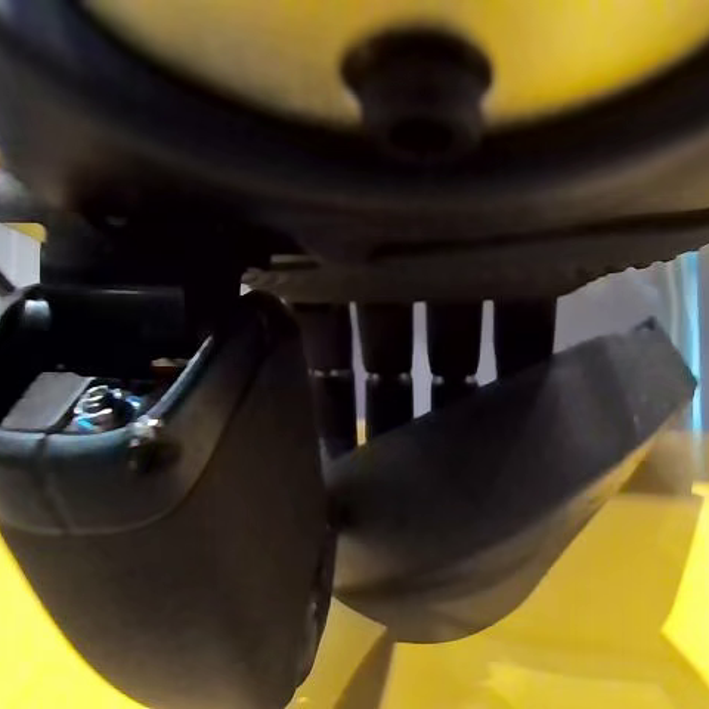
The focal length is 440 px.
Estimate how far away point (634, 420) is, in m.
0.097
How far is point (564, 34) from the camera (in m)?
0.046
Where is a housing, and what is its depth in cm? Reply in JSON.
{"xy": [522, 457], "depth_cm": 8.7}
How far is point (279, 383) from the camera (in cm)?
6.7
